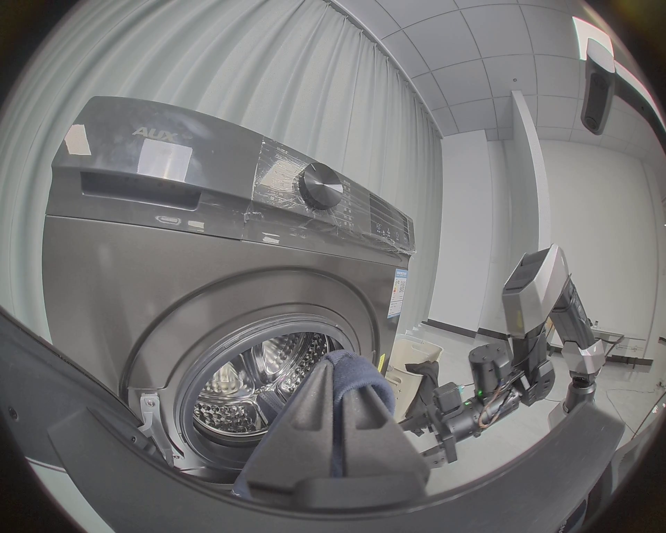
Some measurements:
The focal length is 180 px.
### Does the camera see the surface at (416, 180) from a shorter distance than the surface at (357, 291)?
no

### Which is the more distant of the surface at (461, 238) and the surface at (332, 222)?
My answer is the surface at (461, 238).

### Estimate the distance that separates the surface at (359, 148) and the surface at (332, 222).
Roughly 104.4 cm.

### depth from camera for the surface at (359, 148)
Somewhere near 100.2 cm.

